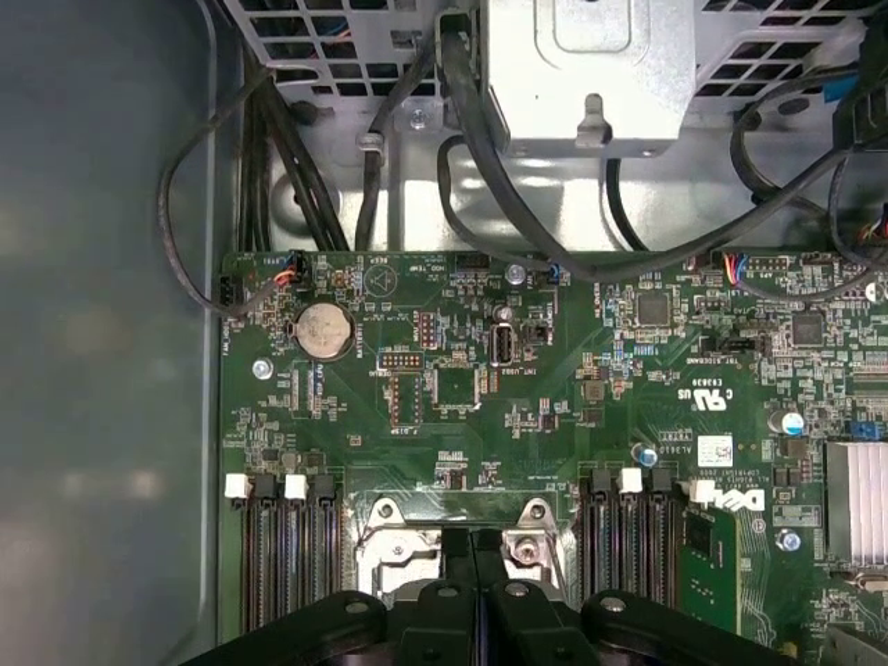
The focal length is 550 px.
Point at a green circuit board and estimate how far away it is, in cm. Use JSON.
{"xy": [476, 394], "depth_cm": 20.5}
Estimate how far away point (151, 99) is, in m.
0.162
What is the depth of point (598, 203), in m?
0.220
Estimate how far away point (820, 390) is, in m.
0.204
